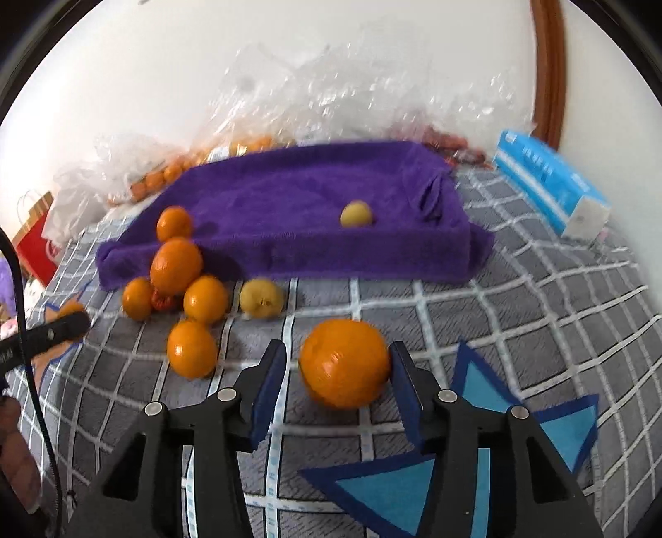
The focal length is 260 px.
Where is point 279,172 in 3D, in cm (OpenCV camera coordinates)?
(-7.4, -14.3, 30.9)

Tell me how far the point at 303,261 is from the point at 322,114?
0.257 m

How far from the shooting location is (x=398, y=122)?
0.286 meters

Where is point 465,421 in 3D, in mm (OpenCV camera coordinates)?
(38, 41, 60)

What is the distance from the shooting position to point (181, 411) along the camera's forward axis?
6.5 centimetres

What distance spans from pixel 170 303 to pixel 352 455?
0.158 meters

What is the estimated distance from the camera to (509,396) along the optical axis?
102 mm

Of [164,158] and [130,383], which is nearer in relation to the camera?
[130,383]

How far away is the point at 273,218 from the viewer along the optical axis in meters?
0.234

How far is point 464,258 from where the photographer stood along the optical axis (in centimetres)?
15.0

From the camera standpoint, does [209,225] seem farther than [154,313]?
Yes

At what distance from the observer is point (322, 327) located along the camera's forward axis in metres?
0.110

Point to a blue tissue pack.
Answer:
[550, 186]

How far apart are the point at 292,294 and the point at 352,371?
0.089 m

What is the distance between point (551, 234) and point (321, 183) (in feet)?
0.835

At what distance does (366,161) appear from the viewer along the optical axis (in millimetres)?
295

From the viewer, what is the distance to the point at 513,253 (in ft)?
0.563

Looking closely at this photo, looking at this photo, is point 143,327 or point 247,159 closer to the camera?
point 143,327

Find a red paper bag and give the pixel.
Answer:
[37, 240]

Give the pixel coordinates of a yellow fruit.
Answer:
(262, 298)
